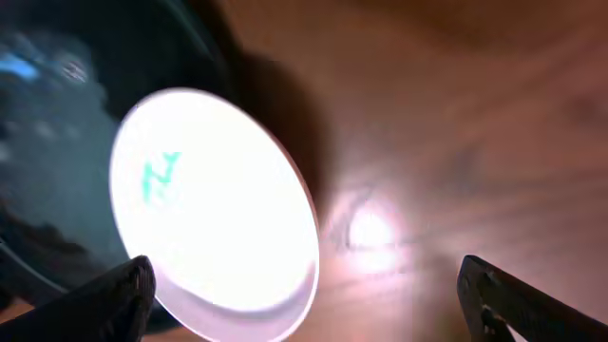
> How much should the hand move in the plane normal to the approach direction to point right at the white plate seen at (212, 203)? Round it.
left: 3in and down: 2in
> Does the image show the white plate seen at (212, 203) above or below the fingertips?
above
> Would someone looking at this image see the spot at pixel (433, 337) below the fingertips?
yes
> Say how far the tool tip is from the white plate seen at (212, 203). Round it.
6in
